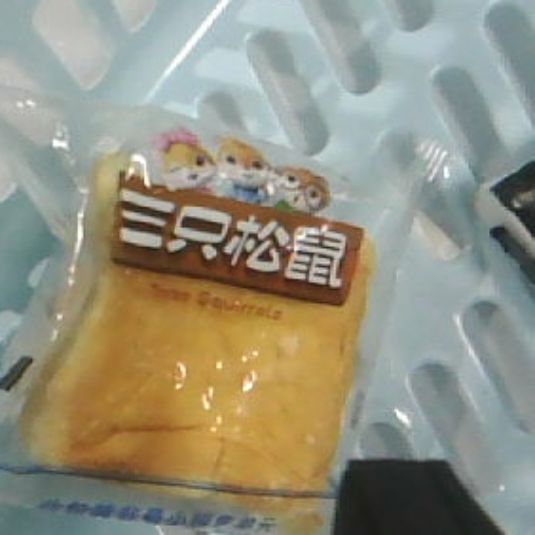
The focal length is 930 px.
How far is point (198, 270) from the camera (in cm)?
19.8
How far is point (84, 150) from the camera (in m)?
0.203
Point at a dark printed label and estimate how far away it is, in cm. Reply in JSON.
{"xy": [192, 234], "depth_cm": 19.3}
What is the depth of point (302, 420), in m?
0.208
